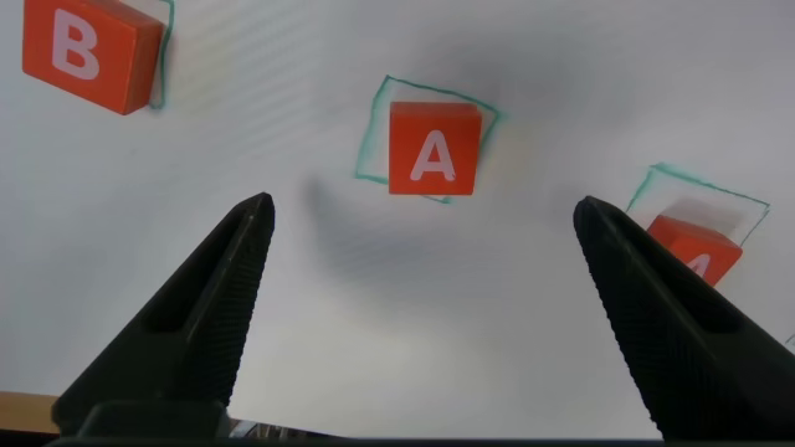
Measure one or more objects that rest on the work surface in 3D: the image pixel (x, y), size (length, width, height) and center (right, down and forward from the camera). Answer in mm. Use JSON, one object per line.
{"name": "red letter block", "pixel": [434, 147], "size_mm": [29, 29, 16], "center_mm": [12, -27, 139]}

